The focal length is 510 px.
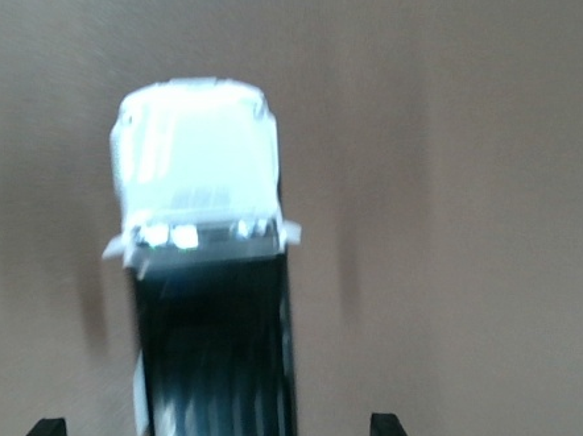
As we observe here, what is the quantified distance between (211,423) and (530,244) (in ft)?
0.481

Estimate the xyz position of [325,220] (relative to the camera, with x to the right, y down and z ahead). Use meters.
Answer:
(0.012, 0.001, 0.193)

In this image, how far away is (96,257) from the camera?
176 millimetres

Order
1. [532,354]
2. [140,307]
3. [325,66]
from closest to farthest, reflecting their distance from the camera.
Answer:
[140,307]
[325,66]
[532,354]

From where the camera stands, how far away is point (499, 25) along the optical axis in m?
0.204

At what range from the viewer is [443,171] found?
20.3cm

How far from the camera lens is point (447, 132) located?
0.202 meters

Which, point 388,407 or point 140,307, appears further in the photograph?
point 388,407

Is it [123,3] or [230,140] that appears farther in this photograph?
[123,3]

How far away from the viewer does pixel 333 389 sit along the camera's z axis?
7.79 inches

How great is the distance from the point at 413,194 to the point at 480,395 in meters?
0.089

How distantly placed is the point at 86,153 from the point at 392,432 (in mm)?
131

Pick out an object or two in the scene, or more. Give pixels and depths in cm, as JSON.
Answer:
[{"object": "jeep", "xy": [203, 295], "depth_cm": 14.0}]

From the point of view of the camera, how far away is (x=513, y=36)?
20.6 cm

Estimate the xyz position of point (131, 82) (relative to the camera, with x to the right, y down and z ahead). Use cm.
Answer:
(-5.6, -4.7, 17.5)

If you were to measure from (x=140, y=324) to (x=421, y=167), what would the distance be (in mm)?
121

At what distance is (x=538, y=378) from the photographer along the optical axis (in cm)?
21.8

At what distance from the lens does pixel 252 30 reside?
0.183 m
